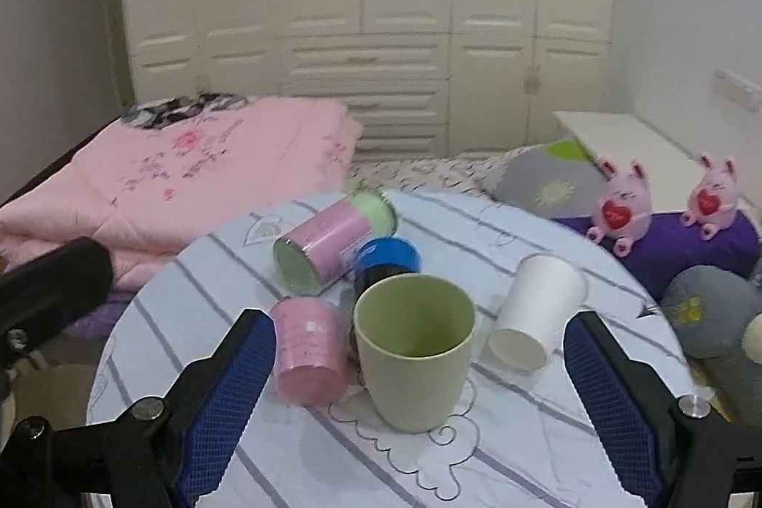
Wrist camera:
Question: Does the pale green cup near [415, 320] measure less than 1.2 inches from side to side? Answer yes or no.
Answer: No

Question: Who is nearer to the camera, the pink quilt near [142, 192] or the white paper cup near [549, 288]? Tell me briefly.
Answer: That's the white paper cup.

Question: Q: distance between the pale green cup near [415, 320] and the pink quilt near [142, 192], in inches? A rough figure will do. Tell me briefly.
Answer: Roughly 36 inches in a straight line.

